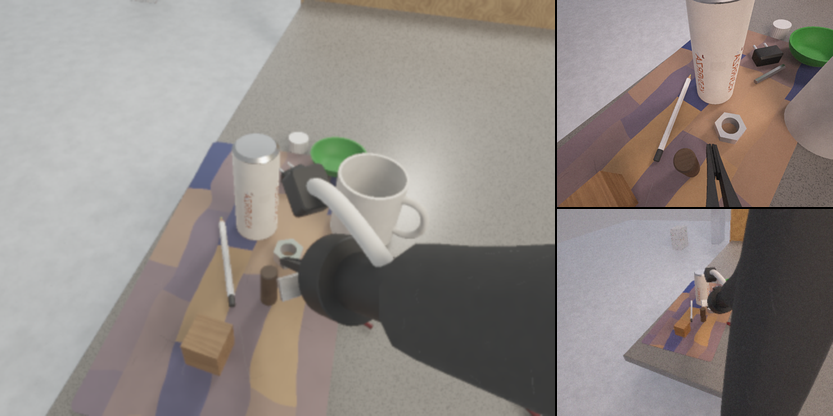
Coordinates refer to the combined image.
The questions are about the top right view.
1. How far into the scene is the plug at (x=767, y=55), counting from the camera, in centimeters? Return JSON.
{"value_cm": 21.3}
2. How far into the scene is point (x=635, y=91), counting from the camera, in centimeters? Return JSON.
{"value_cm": 22.5}
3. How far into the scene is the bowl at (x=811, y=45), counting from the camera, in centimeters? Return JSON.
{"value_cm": 23.7}
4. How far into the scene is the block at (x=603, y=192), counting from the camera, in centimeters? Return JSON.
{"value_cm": 11.9}
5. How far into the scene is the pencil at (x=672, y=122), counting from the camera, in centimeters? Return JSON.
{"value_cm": 18.3}
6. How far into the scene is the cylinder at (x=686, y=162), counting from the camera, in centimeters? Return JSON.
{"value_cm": 11.2}
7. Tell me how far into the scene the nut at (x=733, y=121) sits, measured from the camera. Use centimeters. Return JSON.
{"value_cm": 17.3}
